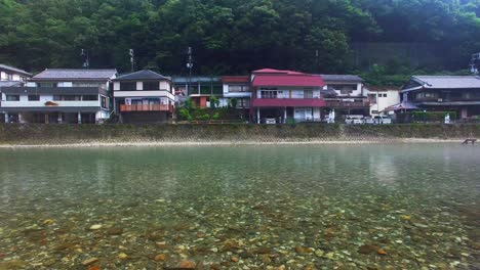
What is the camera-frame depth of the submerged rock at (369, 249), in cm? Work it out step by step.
Edges: (358, 249), (378, 249)
Physical size across the view ≈ 37.1 cm
Size in pixels = 378 - 358 = 20 px
Focal length ≈ 320 px
Depth = focal length · physical size / size in pixels = 320 · 37.1 / 20 = 593.6 cm
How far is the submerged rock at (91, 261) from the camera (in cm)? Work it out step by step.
Edges: (82, 264), (98, 257)
Physical size across the view ≈ 30.0 cm
Size in pixels = √((98 - 82)² + (264 - 257)²) = 17 px
Depth = focal length · physical size / size in pixels = 320 · 30.0 / 17 = 564.7 cm
